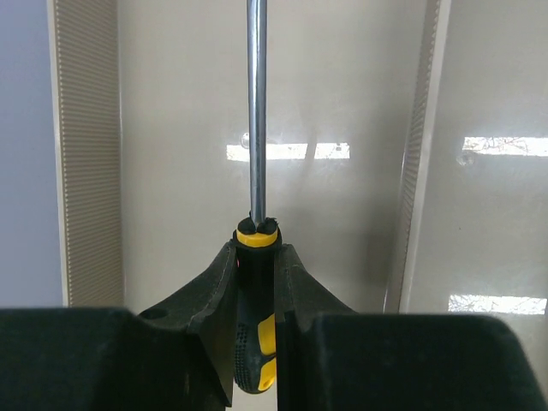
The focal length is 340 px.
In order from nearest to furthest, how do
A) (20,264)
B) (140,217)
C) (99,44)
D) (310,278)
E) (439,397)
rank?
(439,397) → (310,278) → (99,44) → (140,217) → (20,264)

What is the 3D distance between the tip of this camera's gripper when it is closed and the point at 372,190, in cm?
7.8

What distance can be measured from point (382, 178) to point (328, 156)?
0.032 m

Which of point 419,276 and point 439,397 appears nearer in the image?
point 439,397

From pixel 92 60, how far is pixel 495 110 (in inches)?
9.09

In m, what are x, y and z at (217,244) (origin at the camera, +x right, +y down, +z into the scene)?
(-0.038, 0.023, 0.218)

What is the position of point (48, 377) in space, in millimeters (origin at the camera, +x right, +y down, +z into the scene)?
(-21, 15, 30)

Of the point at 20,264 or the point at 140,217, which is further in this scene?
the point at 20,264

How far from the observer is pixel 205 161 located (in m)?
0.211

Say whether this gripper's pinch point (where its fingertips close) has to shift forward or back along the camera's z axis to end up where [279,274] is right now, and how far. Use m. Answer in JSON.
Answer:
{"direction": "back", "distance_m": 0.044}

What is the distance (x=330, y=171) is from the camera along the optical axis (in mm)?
192

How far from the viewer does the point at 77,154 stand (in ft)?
0.603

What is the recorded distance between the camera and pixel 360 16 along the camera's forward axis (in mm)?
176

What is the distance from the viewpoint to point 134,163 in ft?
0.728

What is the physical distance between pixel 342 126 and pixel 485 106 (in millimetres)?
83

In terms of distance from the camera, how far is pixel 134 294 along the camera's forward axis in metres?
0.237

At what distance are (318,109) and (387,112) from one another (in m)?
0.038

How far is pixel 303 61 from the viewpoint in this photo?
18.7 centimetres

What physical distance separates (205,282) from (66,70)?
0.490ft

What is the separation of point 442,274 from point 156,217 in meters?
0.190

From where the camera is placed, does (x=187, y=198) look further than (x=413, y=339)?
Yes

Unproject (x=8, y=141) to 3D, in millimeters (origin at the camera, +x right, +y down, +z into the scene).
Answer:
(-221, -56, 273)

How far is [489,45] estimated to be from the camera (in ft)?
0.603

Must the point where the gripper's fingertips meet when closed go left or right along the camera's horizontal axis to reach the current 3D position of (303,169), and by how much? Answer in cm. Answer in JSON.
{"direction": "right", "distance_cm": 2.2}

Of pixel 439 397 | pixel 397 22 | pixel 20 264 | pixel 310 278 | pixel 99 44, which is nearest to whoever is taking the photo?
pixel 439 397

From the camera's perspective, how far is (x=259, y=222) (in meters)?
0.130

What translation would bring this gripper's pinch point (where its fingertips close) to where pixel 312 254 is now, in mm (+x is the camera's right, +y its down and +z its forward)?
(28, 8, 53)
